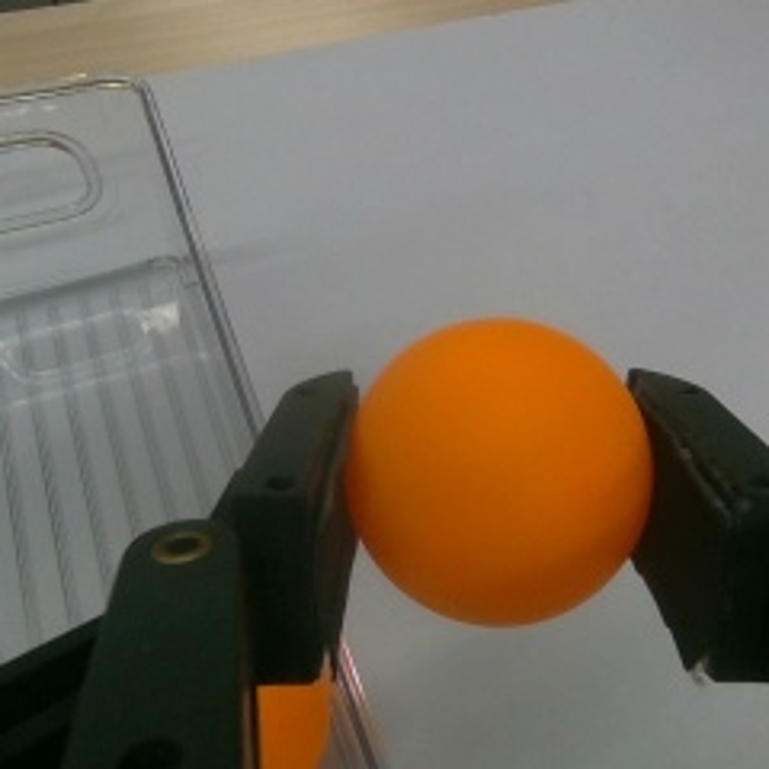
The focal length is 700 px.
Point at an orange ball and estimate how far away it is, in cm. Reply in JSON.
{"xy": [501, 472], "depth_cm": 7.1}
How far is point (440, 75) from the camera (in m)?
0.33
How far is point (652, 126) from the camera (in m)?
0.32
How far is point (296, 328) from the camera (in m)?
0.24
